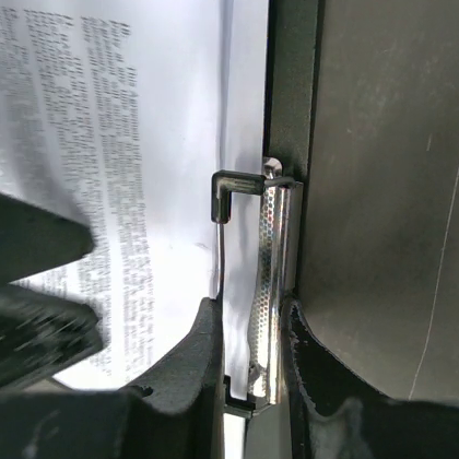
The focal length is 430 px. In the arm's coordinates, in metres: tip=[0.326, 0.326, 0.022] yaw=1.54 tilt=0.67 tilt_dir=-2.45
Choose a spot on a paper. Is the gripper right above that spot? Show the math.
Paper: at (92, 102)
Where the gripper would land: (268, 303)
Offset right in the image ≈ -0.074 m
Offset up in the image ≈ 0.065 m
Image right, in the arm's axes = (cos(yaw), sin(yaw)) = (cos(1.54), sin(1.54)) = (0.031, 1.000)
Image up, in the arm's axes = (-sin(yaw), cos(yaw)) = (-1.000, 0.031)
Move = offset right * image right + offset up * image up = -0.074 * (0.031, 1.000) + 0.065 * (-1.000, 0.031) = (-0.067, -0.072) m
Goal = tip + move = (0.326, 0.326) + (-0.067, -0.072) = (0.259, 0.254) m
Distance to move = sqrt((-0.067)^2 + (-0.072)^2) = 0.098 m
Lined up (within 0.02 m)? 0.098 >= 0.02, so no
